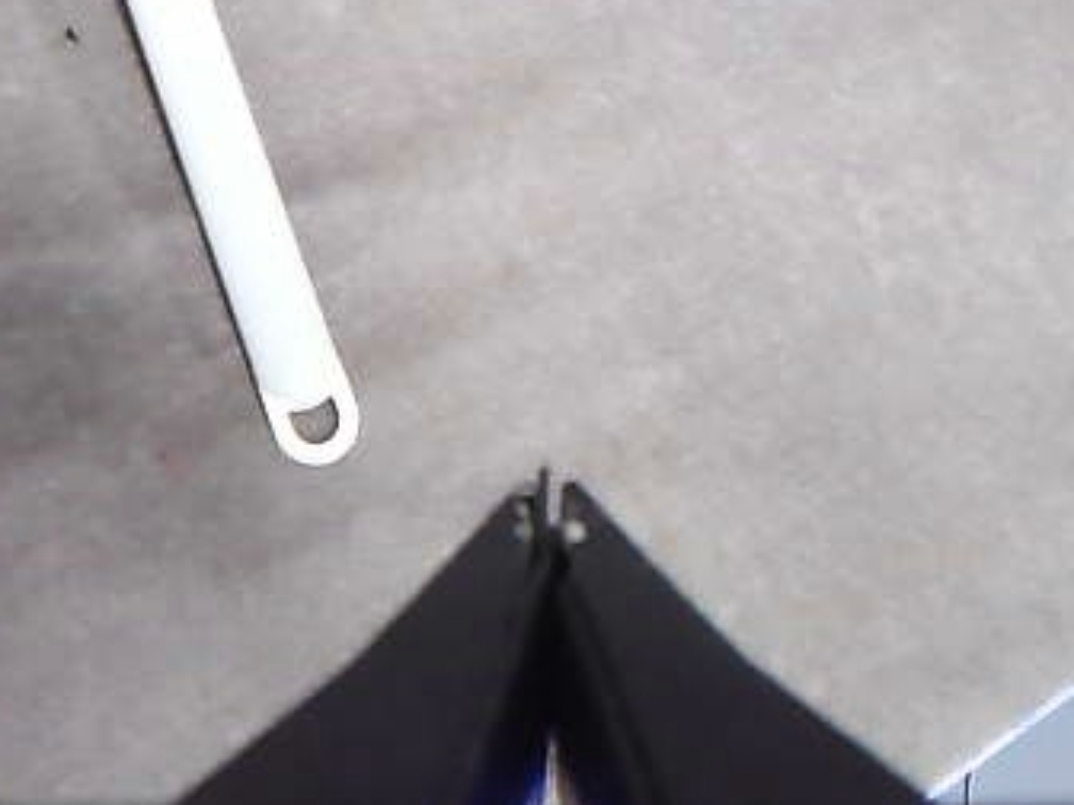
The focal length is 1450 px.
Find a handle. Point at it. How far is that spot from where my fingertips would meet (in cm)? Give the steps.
Where the fingertips would meet: at (547, 531), depth ≈ 13.3 cm
Handle: at (244, 218), depth ≈ 32.7 cm
Forward = object depth - fingertip depth = 32.7 - 13.3 = 19.4 cm
Right of the fingertips ≈ -6.9 cm
Down from the fingertips ≈ -3.1 cm
Distance = √(forward² + right² + down²) = √(19.4² + (-6.9)² + (-3.1)²) = 20.8 cm
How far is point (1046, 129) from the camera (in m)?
0.431
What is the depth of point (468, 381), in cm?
34.1
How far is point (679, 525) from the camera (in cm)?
34.1
